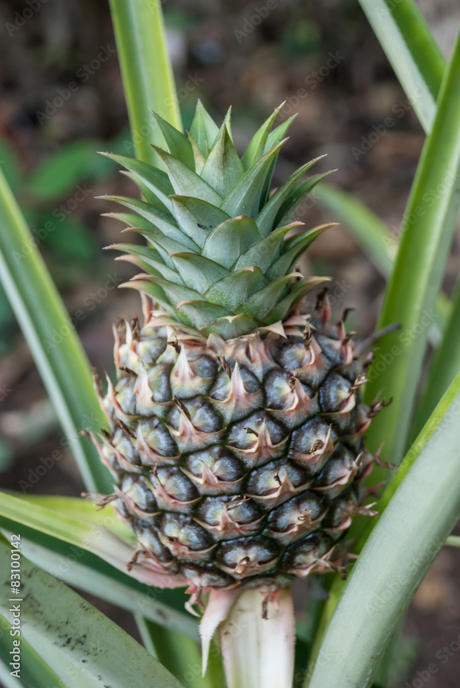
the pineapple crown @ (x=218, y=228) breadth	95 mm.
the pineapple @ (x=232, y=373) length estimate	204 mm.
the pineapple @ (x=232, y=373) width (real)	114 mm.
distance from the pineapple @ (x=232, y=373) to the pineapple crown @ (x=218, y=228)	59 mm.
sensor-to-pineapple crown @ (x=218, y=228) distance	300 mm.
